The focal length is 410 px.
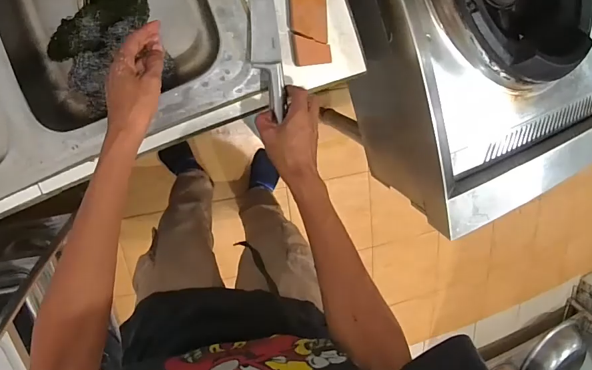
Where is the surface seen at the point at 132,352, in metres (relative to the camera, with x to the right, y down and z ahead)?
(-0.207, 0.220, 0.473)

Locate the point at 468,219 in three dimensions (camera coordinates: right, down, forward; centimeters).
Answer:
(28.1, 5.4, 62.3)

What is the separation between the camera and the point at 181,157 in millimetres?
1188

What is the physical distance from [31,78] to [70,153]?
0.480 ft

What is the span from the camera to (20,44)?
1.742 feet

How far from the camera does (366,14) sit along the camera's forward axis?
616 millimetres

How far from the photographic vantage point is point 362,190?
1428mm

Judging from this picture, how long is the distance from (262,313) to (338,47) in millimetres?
391

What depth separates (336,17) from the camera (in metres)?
0.574

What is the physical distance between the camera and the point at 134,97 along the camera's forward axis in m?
0.399

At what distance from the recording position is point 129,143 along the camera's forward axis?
1.276ft

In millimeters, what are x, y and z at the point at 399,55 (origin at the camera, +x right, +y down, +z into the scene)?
(158, -189, 575)

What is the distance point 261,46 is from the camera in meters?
0.541

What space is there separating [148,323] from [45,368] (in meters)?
0.232

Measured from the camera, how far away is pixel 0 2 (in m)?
0.484

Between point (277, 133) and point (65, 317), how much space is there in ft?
1.070
